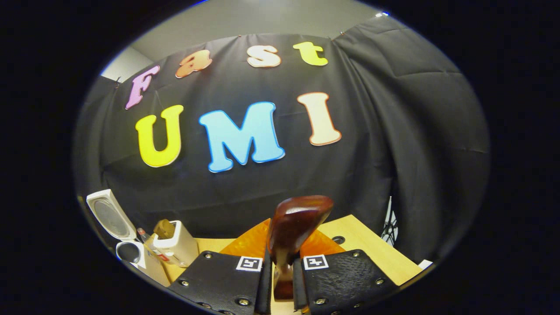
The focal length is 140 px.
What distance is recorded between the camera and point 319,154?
0.637 m

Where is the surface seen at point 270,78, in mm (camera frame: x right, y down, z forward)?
(-51, -457, 578)

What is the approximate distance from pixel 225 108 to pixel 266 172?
36.8cm

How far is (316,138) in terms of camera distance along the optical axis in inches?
24.81

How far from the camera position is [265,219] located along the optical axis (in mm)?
604

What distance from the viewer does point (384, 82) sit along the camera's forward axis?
1.660 feet

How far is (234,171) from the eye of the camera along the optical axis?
1.863 ft

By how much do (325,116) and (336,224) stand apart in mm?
571

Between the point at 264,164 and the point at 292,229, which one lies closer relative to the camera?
the point at 292,229

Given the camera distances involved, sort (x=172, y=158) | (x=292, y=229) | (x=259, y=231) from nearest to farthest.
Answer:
(x=292, y=229)
(x=259, y=231)
(x=172, y=158)

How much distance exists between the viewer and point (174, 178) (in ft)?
1.666

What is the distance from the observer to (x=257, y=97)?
57.1 centimetres

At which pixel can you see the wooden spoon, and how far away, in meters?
[295,227], 0.061 meters

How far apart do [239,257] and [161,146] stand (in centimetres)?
69.1

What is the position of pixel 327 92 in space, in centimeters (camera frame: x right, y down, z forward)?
(24.7, -41.7, 64.1)

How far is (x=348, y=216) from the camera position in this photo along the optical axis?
541 mm

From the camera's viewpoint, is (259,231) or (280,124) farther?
(280,124)

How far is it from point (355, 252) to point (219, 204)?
61.7 cm
